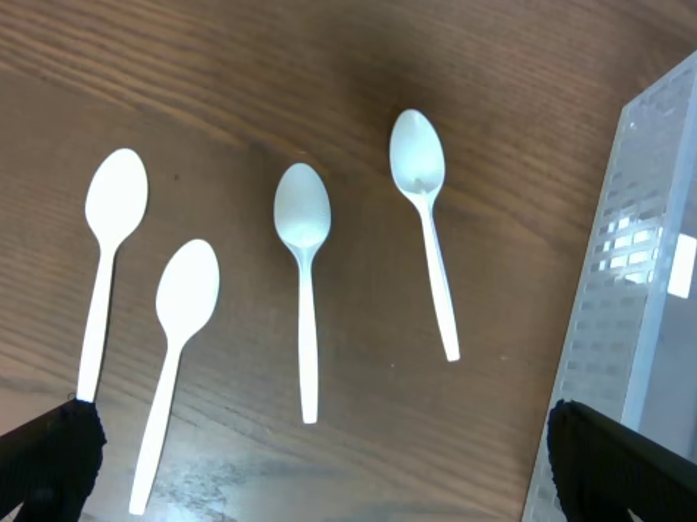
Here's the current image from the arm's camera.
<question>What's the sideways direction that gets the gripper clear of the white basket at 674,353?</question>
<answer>left</answer>
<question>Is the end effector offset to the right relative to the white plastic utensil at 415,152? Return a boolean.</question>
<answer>false</answer>
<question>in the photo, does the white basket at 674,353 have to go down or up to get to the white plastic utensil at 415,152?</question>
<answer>up</answer>
